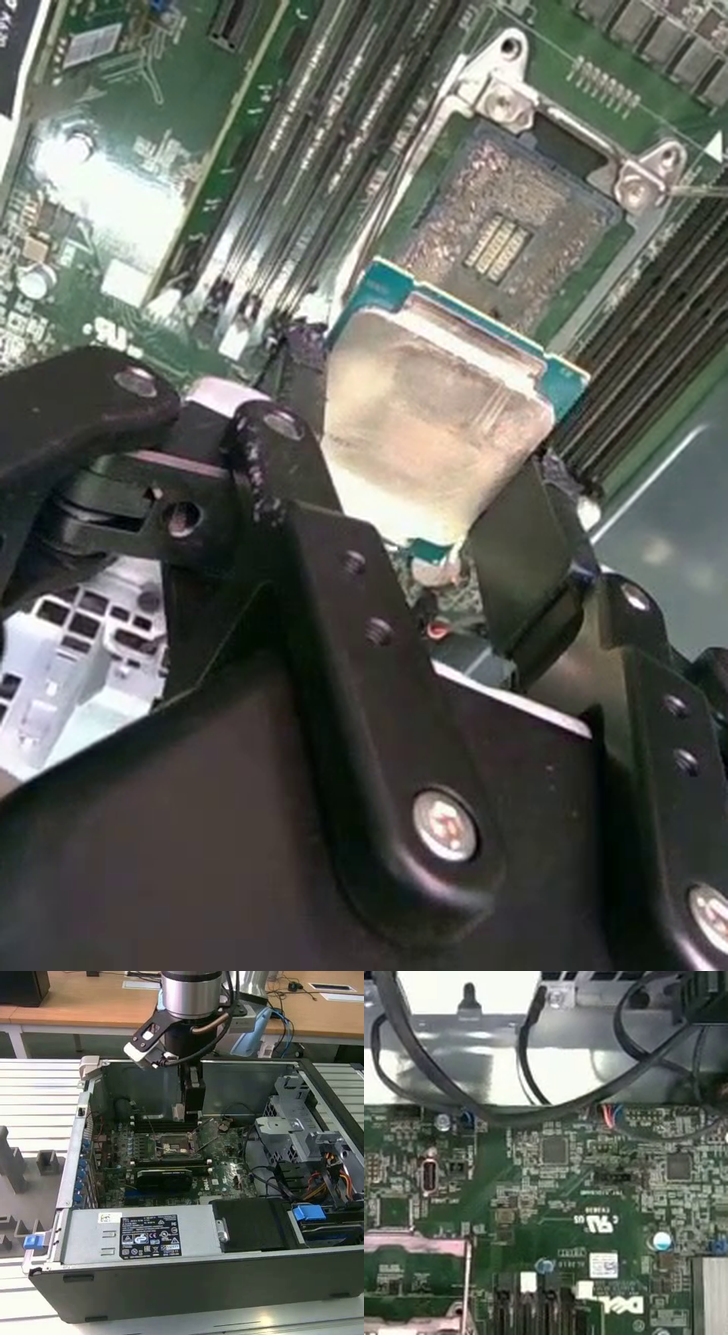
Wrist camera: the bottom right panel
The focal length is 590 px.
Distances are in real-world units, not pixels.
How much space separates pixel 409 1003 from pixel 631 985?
14.8 cm

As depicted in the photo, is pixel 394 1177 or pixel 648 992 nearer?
pixel 394 1177

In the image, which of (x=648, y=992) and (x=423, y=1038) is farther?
(x=648, y=992)

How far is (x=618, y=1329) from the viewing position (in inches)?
10.79

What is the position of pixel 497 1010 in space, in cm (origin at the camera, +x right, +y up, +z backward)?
(-1.7, 4.7, -20.3)

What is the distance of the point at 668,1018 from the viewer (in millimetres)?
320

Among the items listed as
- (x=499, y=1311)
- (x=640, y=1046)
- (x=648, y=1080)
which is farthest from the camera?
(x=648, y=1080)

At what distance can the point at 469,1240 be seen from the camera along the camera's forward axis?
0.882ft

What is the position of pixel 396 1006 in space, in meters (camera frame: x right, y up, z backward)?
(-0.053, 0.052, -0.209)

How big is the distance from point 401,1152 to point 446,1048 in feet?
0.20

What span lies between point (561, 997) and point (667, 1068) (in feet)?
0.21

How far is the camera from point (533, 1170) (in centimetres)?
28.0

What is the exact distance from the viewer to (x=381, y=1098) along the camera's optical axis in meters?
0.28

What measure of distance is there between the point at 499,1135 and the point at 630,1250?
0.08m

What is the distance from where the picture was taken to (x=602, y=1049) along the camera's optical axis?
31.0 cm

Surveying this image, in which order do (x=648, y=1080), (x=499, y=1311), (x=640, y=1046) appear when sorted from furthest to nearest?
(x=648, y=1080) → (x=640, y=1046) → (x=499, y=1311)

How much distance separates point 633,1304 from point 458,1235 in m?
0.09

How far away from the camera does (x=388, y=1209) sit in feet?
0.87

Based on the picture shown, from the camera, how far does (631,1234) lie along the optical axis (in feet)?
0.93

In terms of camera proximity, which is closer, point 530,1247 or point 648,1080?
point 530,1247

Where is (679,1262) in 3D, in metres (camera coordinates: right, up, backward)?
(0.060, -0.051, -0.284)

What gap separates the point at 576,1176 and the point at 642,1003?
0.10 metres

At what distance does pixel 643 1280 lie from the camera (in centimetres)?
28.0
